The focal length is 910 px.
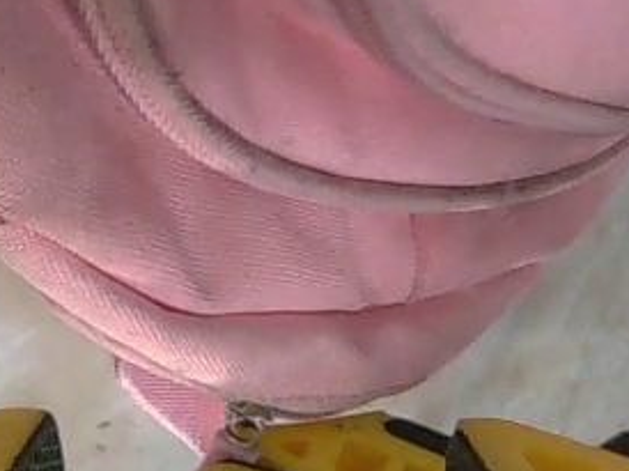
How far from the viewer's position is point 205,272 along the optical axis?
14.4 cm

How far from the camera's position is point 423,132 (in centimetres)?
15.0

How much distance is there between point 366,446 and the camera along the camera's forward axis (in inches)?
7.92

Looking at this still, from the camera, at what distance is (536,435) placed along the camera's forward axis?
0.090m

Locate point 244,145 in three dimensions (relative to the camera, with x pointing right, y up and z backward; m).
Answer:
(-0.010, 0.013, -0.130)

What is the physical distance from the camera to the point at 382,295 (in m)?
0.182

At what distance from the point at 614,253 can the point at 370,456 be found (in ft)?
1.070

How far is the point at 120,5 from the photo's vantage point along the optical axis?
106 mm

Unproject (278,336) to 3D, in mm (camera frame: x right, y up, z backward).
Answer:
(-6, -18, -163)

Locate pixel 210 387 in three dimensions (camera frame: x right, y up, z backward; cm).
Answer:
(-1.8, -2.6, -15.8)

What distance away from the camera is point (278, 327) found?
16.3cm

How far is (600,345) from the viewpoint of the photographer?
0.530 meters

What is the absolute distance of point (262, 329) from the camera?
0.160m
